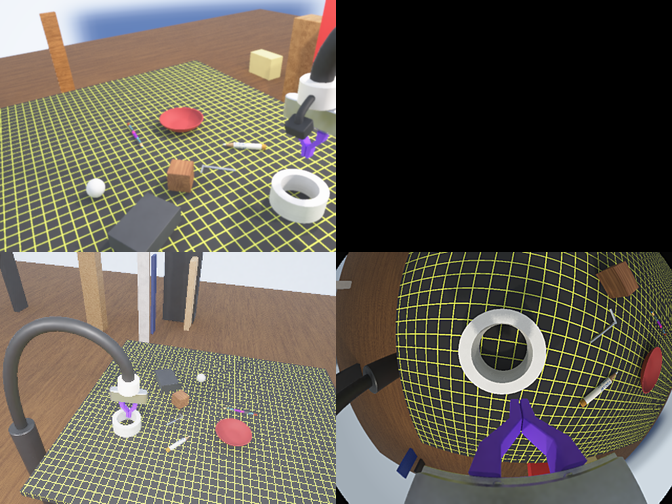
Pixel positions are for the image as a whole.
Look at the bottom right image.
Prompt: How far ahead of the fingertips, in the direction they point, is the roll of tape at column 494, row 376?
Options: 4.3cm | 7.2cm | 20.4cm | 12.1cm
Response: 7.2cm

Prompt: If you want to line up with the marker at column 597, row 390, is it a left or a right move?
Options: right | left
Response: right

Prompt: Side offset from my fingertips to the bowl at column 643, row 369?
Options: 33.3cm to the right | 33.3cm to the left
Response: 33.3cm to the right

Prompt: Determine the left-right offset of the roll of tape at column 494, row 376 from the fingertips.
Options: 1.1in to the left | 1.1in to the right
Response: 1.1in to the left

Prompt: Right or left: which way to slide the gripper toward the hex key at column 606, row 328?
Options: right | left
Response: right

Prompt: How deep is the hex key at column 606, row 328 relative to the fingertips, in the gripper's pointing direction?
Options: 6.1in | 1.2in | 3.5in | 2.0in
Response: 3.5in

